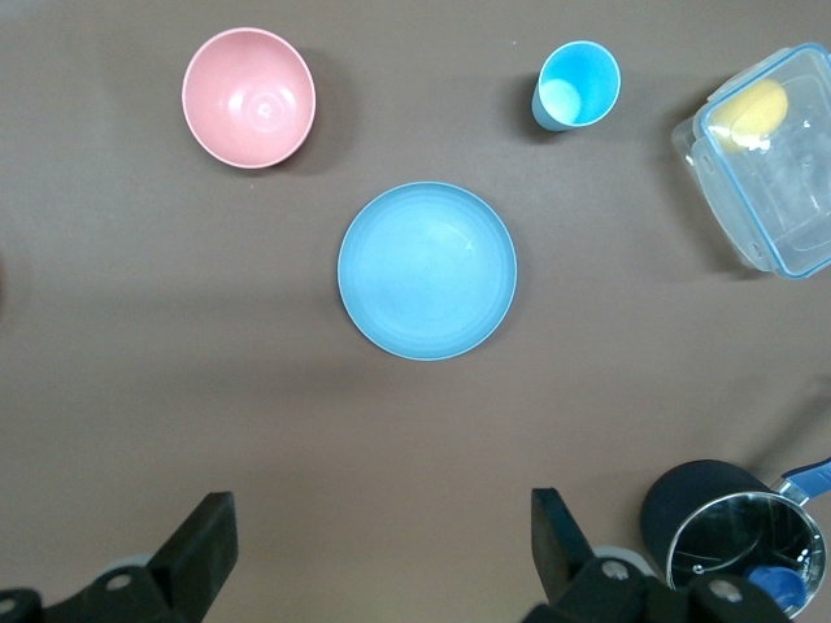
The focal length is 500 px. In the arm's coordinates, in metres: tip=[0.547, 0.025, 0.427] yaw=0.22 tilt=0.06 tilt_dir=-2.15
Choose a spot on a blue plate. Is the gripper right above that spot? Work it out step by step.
Blue plate: at (429, 258)
Where the gripper would land: (421, 307)
Gap right in the image ≈ 0.010 m
Gap up in the image ≈ 0.056 m
Image right, in the arm's axes = (cos(yaw), sin(yaw)) = (cos(0.22), sin(0.22)) = (0.976, 0.218)
Image up, in the arm's axes = (-sin(yaw), cos(yaw)) = (-0.218, 0.976)
Move = gap right × image right + gap up × image up = 0.010 × (0.976, 0.218) + 0.056 × (-0.218, 0.976) = (-0.002, 0.057) m
New position = tip + move = (0.547, 0.025) + (-0.002, 0.057) = (0.545, 0.082) m
Distance to move = √((-0.002)² + 0.057²) = 0.057 m
Lined up (within 0.02 m)? 0.057 ≥ 0.02, so no
